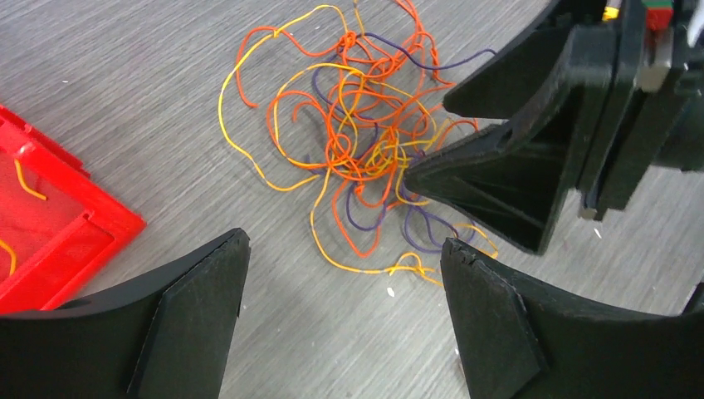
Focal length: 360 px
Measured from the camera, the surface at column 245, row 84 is 26 cm away.
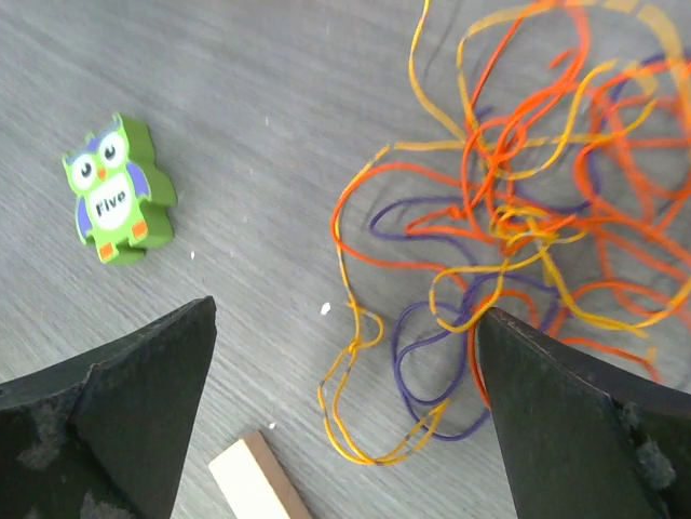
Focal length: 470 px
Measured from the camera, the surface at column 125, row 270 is 26 cm away.
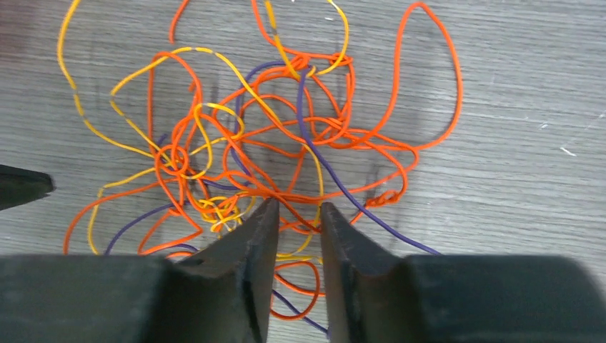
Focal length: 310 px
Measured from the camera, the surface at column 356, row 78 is 16 cm away.
